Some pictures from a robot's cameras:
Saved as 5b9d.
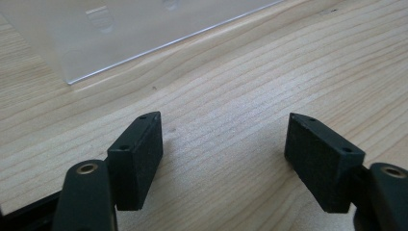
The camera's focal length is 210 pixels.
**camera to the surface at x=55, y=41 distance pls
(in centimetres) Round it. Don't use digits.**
thirteen centimetres

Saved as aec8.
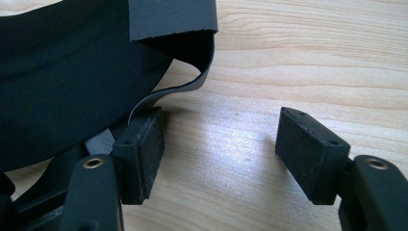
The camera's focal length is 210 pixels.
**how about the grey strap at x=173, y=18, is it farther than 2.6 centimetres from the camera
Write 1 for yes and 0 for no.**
1

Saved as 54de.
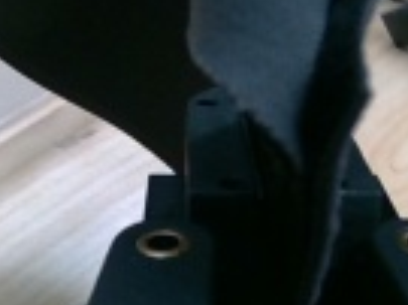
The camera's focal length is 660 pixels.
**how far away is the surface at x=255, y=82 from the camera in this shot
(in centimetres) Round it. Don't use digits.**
seven centimetres

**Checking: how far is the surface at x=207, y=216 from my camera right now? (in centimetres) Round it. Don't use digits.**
eight centimetres

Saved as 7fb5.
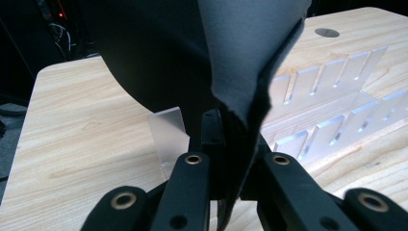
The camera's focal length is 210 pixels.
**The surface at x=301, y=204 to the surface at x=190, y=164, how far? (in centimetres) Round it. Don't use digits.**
four centimetres

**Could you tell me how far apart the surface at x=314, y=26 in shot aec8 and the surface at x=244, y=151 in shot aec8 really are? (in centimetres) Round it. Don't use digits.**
twelve centimetres

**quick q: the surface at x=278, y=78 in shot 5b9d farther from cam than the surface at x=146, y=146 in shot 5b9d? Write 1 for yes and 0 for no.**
1

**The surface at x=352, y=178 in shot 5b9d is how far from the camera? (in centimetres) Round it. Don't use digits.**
seven centimetres

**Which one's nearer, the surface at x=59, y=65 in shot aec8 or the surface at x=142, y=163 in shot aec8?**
the surface at x=142, y=163 in shot aec8

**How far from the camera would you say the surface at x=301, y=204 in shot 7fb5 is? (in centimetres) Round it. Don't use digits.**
five centimetres

